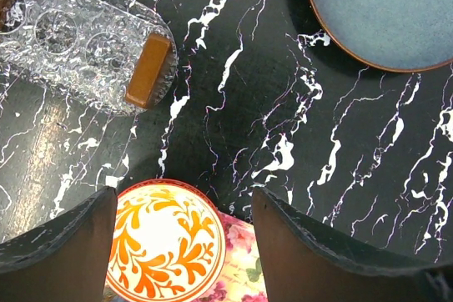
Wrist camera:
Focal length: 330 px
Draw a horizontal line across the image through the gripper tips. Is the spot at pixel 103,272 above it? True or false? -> False.
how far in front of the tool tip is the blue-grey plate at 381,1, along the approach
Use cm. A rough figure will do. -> The blue-grey plate at 381,1: 25 centimeters.
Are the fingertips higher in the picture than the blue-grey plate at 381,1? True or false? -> False.
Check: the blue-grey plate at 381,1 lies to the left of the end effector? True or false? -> false
